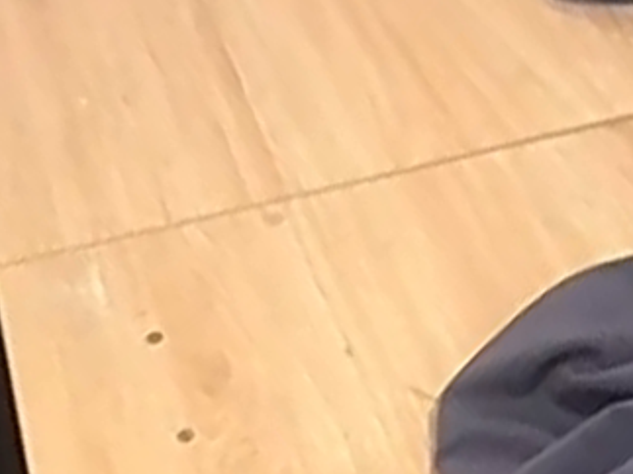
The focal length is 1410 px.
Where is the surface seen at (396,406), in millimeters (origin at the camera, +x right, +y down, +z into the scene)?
(38, 79, 665)

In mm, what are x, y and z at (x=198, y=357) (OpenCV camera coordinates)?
(-57, 59, 698)

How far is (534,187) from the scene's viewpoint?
30.45 inches

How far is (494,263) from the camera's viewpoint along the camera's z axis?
28.46 inches

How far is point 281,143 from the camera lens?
31.33 inches

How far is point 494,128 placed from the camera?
2.677 ft

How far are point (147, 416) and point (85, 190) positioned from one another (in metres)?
0.173

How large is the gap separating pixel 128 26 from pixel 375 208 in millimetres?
239

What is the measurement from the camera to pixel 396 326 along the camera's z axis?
70.0cm

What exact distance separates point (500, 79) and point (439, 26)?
0.069 metres

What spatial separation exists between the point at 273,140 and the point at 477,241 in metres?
0.136

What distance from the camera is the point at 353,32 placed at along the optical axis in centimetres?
89.7

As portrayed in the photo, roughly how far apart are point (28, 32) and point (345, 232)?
0.278 meters

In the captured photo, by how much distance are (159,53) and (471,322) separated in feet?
0.998

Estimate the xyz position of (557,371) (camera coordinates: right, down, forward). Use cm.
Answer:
(11.1, 6.1, 65.1)

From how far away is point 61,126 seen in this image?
2.731 feet

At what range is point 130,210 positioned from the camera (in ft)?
2.556

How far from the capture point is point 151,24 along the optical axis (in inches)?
35.86
